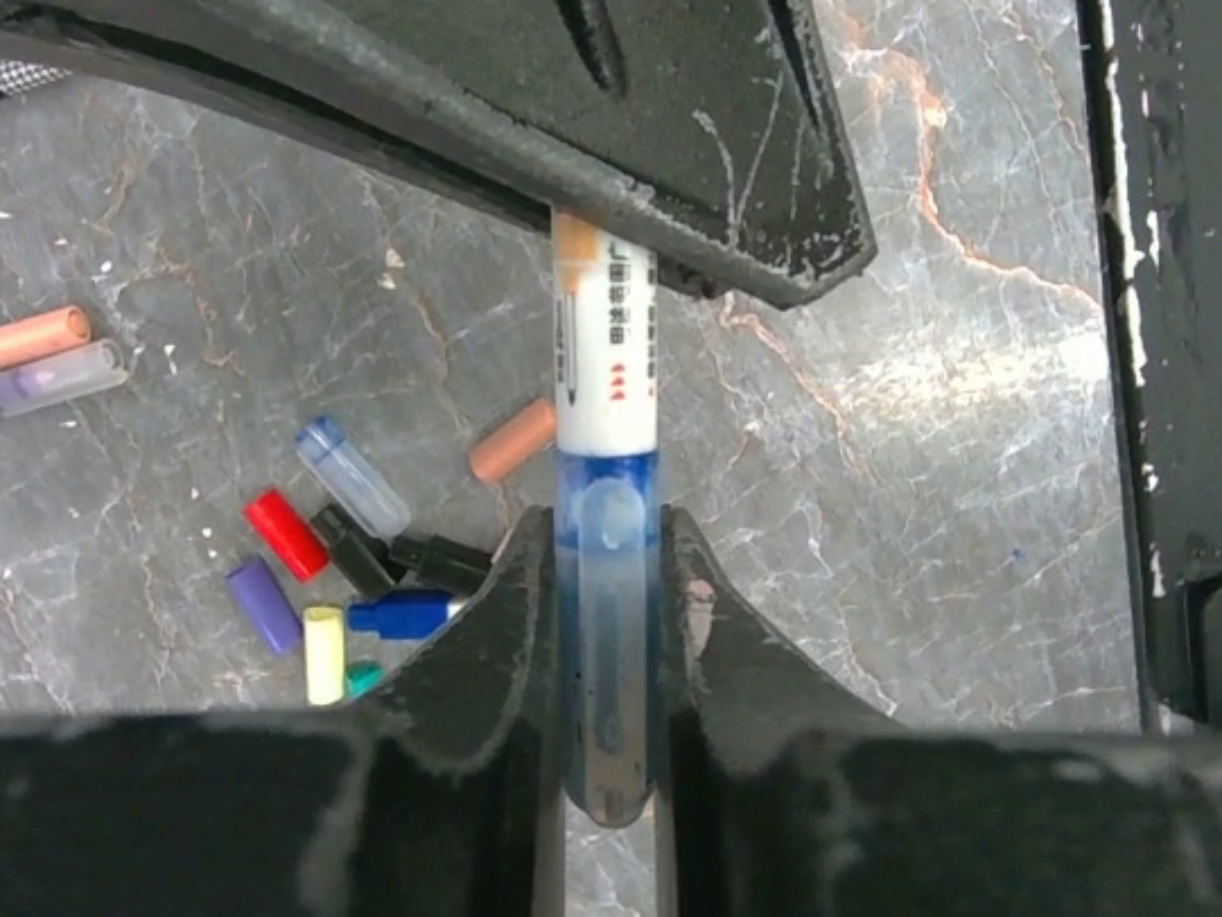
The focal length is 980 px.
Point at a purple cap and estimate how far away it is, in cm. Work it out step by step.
Pixel: (256, 586)
Endpoints: (240, 565), (294, 645)
Size in the image = sqrt((294 - 240)^2 + (645 - 565)^2) = 97 px
True size: about 3.2 cm
Depth = focal length * true size / size in the image = 980 * 3.2 / 97 = 32.3 cm
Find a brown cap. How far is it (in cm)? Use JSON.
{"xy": [57, 330], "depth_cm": 29.7}
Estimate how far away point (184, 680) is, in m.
0.330
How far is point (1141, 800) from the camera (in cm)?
3.3
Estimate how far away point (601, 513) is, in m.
0.105
